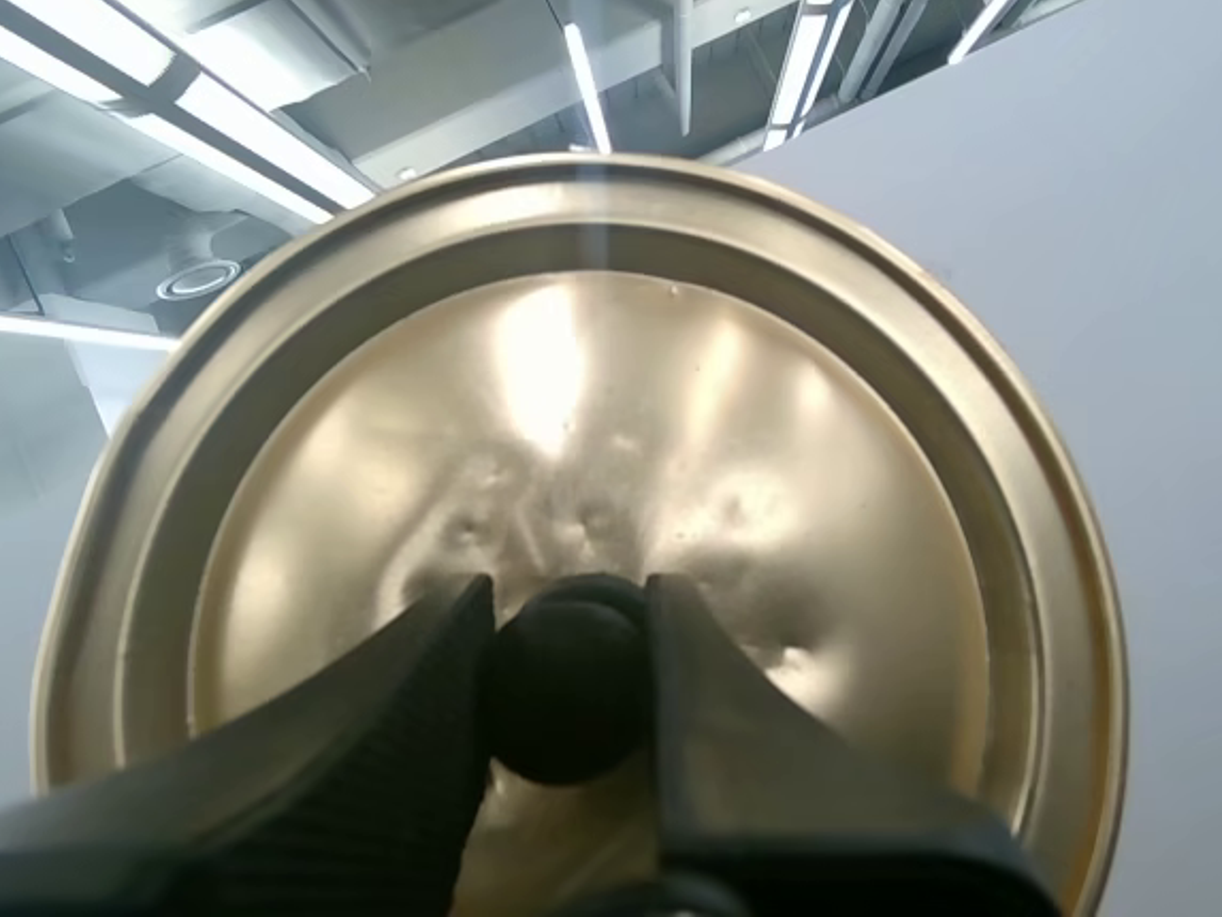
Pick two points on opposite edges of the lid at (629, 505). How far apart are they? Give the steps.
Real size: about 17.6 cm
Edges: (114, 442), (1104, 564)
Size in the image = sqrt((1104 - 114)^2 + (564 - 442)^2) = 997 px
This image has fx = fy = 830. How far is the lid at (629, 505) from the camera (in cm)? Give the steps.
Distance = focal length * real size / size in the image = 830 * 17.6 / 997 = 14.7 cm
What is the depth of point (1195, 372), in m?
0.358
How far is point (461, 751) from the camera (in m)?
0.109
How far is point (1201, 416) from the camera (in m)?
0.354
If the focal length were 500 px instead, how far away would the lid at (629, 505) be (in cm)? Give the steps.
Distance = focal length * real size / size in the image = 500 * 17.6 / 997 = 8.8 cm
